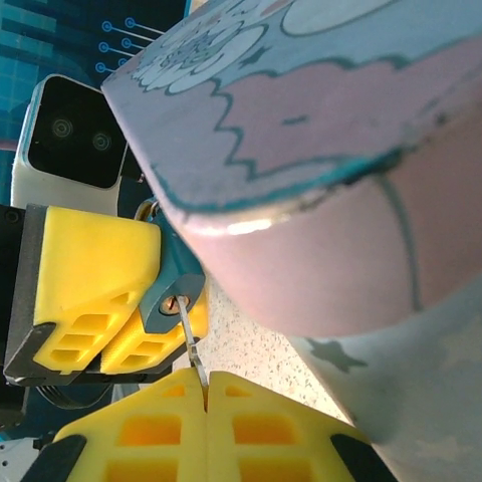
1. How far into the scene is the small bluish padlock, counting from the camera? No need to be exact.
The camera is 10 centimetres from the small bluish padlock.
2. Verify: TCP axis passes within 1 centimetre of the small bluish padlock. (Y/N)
N
